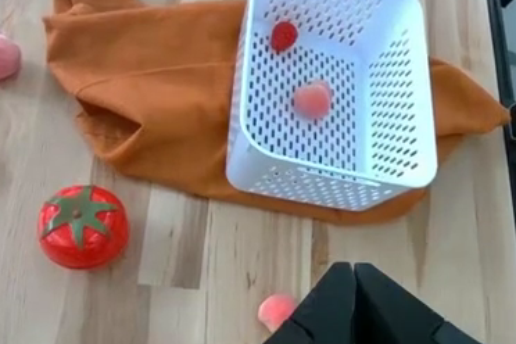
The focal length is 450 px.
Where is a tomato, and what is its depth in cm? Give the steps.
Location: (83, 219)
Endpoints: (83, 186), (83, 268)
Apparent size = 268 - 186 = 82 px
Real size ≈ 5.2 cm
Depth = focal length * real size / apparent size = 450 * 5.2 / 82 = 28.5 cm
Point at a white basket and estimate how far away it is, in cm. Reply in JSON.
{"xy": [290, 146], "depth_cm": 39.0}
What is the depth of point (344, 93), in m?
0.431
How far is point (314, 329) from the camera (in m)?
0.071
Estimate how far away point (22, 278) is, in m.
0.296
